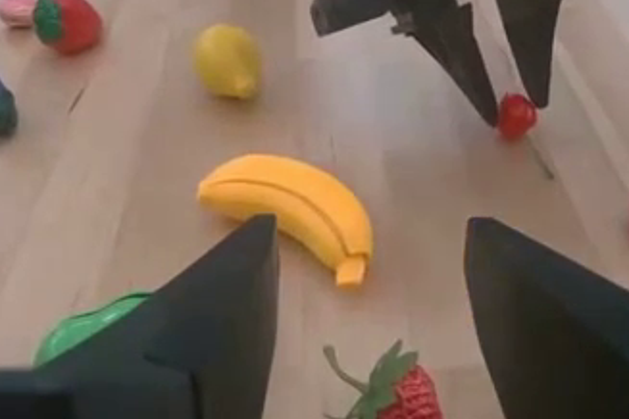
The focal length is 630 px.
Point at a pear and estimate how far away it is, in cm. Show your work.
Pixel: (224, 54)
Endpoints: (227, 25), (227, 97)
Size in pixels = 97 − 25 = 72 px
Actual size ≈ 4.4 cm
Distance from the camera = focal length × actual size ÷ size in pixels = 630 × 4.4 ÷ 72 = 38.5 cm
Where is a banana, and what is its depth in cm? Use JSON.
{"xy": [276, 185], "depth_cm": 30.0}
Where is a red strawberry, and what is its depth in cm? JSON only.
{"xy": [399, 416], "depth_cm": 21.9}
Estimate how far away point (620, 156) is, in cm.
35.4
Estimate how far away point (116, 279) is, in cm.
29.7
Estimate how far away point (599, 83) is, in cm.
40.8
